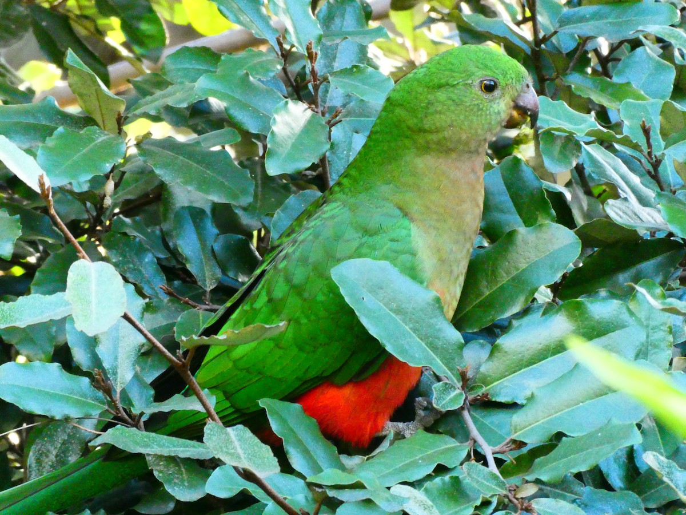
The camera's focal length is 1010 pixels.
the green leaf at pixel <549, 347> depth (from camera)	37.8 cm.
